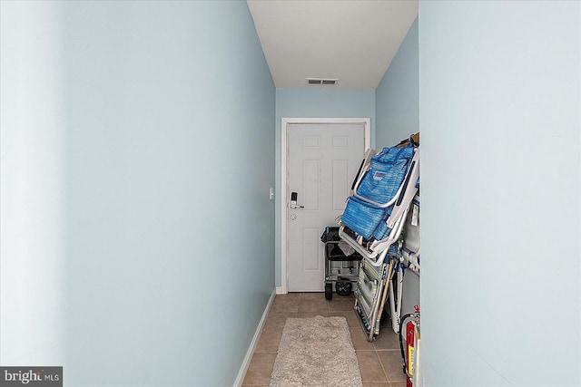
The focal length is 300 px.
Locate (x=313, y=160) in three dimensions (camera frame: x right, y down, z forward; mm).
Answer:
(303, -428, 3986)

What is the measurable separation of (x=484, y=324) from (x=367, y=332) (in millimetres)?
2014

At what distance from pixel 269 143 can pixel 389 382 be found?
2.46 m

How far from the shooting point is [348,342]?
2.51 metres

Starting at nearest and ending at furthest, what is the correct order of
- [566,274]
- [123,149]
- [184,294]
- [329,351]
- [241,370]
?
[566,274]
[123,149]
[184,294]
[241,370]
[329,351]

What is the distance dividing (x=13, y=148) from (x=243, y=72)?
1.81 metres

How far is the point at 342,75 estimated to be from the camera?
3.52 m

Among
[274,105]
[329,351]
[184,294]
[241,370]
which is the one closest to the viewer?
[184,294]

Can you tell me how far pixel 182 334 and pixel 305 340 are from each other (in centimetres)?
171

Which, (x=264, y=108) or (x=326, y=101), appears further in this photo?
(x=326, y=101)

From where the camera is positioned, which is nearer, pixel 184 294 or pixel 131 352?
pixel 131 352

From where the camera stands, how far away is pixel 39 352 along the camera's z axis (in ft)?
1.76

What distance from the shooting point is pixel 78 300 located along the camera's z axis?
2.02 feet

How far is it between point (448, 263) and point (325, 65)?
2.78 meters

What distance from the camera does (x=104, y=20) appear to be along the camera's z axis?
70 cm

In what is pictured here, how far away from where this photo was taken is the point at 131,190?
80 centimetres

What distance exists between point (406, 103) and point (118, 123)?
2.50 meters

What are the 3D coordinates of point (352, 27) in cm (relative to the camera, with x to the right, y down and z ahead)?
(52, -140, 256)

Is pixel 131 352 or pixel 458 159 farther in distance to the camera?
pixel 458 159

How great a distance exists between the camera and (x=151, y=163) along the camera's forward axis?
907mm

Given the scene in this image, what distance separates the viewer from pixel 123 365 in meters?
0.77

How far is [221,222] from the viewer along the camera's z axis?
5.21ft

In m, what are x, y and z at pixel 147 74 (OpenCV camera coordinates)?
(-0.42, -0.35, 0.88)
